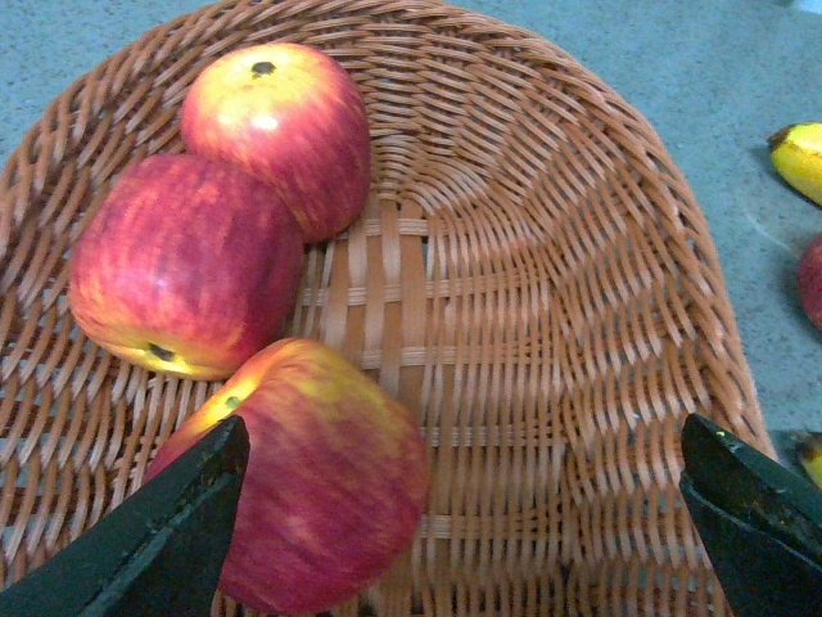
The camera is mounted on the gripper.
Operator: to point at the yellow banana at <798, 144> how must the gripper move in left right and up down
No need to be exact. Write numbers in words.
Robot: right by two hundred four millimetres; up by twelve millimetres
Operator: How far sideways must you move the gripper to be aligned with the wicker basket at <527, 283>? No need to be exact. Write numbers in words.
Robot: right by forty-three millimetres
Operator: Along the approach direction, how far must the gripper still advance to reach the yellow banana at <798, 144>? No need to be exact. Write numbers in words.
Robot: two hundred ten millimetres
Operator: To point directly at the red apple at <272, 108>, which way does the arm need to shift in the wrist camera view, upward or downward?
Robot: up
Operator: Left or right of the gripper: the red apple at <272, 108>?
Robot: left
